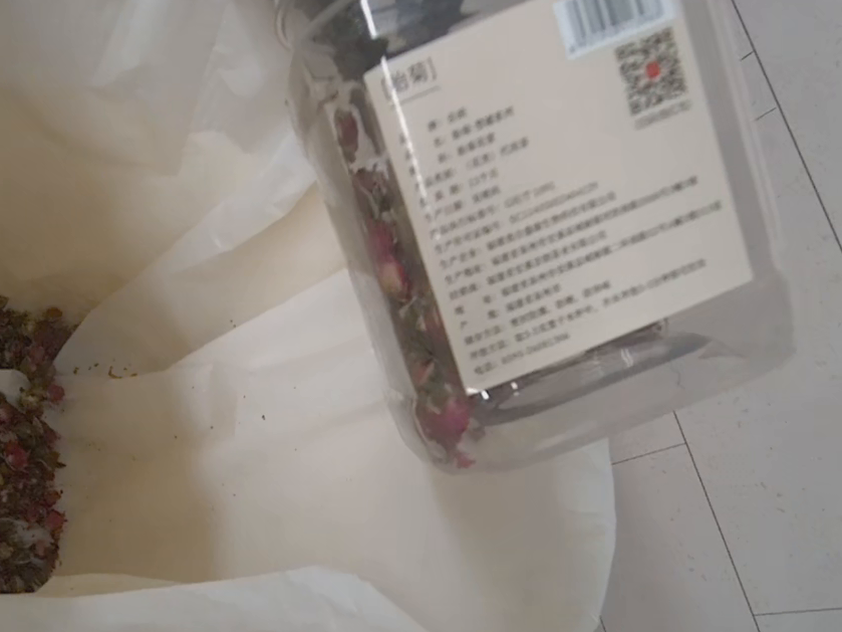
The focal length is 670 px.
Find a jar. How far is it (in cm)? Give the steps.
Position in the image: (515, 61)
Endpoints: (317, 170), (728, 33)
Size in pixels = √((728 − 317)² + (170 − 33)²) = 433 px
Physical size ≈ 7.7 cm
Depth = focal length × physical size ÷ size in pixels = 670 × 7.7 ÷ 433 = 11.9 cm
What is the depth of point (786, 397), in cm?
44.3
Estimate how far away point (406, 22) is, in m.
0.118
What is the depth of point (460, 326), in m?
0.123
